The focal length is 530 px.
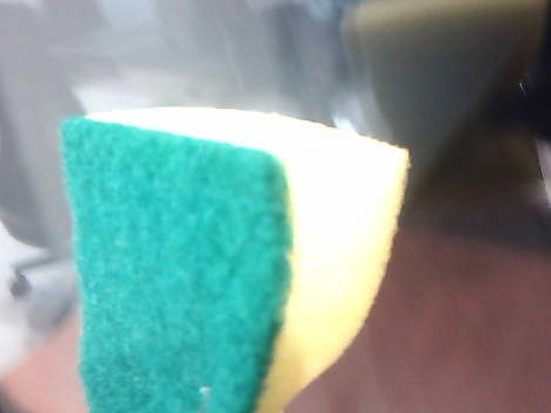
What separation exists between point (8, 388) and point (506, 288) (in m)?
0.568

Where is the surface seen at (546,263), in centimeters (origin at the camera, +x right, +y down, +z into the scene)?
(34.8, 7.3, 68.6)

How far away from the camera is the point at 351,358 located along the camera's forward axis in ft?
1.886

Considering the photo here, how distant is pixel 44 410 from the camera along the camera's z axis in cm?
54.5

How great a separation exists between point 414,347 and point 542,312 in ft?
0.526

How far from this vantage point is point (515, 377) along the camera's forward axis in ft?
1.769

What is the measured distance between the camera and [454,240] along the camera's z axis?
0.745m

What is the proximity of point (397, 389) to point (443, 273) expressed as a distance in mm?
200

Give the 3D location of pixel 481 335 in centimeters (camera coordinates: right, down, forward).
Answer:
(22.6, 14.1, 58.9)

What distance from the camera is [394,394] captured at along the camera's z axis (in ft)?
1.742

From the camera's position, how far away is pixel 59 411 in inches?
21.32

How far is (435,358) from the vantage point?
0.566 m

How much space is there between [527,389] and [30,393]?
496mm

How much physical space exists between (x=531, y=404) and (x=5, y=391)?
522 millimetres

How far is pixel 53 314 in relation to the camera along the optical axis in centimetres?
66.6

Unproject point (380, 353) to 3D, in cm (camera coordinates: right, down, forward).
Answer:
(11.2, 15.6, 57.7)

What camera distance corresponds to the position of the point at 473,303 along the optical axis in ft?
2.077
